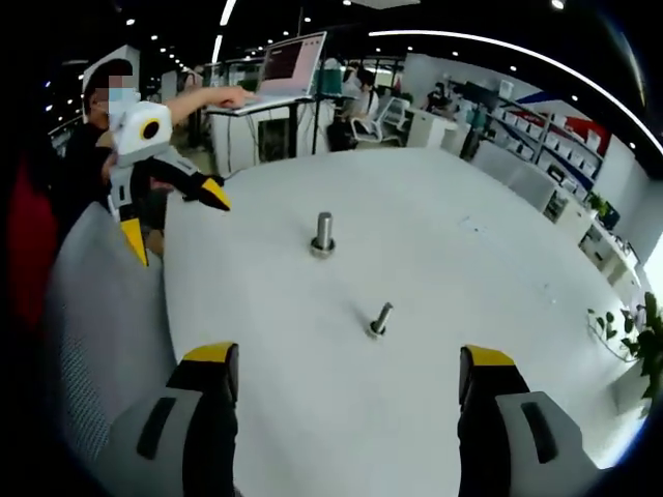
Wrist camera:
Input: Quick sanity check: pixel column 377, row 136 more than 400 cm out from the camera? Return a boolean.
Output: false
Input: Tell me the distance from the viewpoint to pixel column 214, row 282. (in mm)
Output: 266 mm
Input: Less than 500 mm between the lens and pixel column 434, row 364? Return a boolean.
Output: true
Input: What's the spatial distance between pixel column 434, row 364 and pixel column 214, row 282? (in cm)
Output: 30 cm
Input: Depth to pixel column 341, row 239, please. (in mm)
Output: 357 mm
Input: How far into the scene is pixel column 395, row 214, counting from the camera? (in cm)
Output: 43 cm
